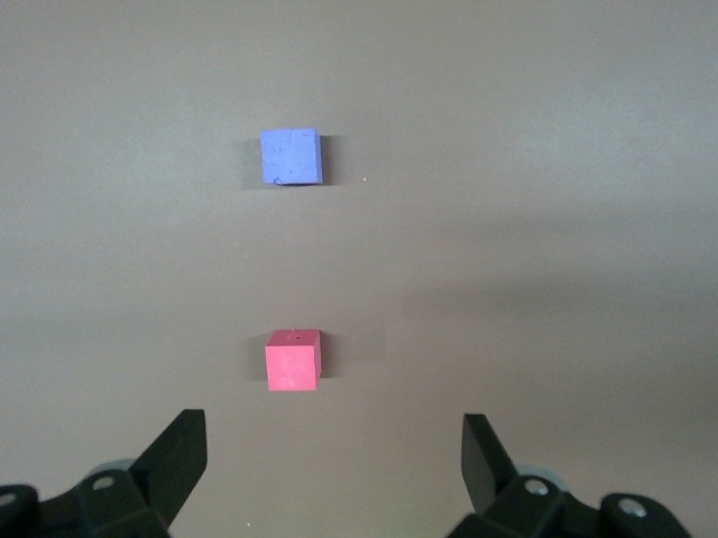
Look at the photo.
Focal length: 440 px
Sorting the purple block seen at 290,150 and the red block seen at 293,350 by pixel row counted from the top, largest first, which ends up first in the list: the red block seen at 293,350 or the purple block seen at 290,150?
the red block
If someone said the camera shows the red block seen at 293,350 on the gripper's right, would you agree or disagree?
disagree
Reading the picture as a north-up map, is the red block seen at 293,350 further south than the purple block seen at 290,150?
yes
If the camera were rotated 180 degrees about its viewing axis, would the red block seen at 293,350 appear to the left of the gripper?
no
